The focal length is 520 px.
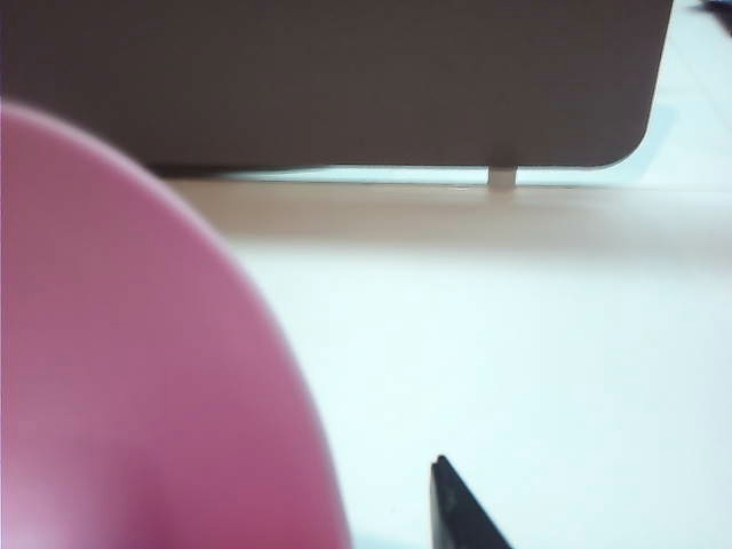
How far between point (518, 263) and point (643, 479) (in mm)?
165

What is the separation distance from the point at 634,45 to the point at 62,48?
451 mm

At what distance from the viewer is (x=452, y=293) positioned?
0.35 meters

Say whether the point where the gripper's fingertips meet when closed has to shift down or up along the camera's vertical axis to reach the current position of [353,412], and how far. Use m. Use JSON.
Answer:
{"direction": "down", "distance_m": 0.037}

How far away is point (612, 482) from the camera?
0.23 meters

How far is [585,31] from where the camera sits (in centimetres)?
34.9

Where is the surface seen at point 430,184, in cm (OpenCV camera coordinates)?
(5.2, -7.9, 46.8)

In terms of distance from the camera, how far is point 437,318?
328mm

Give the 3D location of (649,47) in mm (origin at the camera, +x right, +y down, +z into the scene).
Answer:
(184, -150, 348)

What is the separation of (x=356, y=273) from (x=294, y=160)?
0.15 metres

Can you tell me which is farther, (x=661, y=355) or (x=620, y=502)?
(x=661, y=355)

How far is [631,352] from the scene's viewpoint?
0.947ft

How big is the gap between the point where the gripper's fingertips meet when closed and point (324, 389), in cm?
20.0

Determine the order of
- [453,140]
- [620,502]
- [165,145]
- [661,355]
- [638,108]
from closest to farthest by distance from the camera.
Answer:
1. [620,502]
2. [661,355]
3. [638,108]
4. [453,140]
5. [165,145]

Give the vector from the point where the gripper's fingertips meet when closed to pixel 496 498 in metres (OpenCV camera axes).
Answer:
(0.064, 0.063, 0.137)

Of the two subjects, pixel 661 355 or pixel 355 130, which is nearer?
pixel 661 355

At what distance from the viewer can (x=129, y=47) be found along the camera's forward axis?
429 millimetres

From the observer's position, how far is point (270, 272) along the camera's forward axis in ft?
1.27

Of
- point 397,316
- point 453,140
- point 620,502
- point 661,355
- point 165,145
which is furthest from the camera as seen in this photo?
point 165,145

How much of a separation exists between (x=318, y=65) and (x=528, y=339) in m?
0.26

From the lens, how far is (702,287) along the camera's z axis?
323 millimetres

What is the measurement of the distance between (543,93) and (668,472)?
10.48 inches

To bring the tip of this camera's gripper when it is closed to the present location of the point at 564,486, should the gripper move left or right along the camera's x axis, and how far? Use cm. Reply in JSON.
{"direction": "right", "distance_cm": 9.4}

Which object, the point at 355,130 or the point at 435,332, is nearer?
the point at 435,332

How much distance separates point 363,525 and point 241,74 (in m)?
0.35

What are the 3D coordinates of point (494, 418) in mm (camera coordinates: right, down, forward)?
(62, 74, 265)

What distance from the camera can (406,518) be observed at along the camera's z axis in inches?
9.04
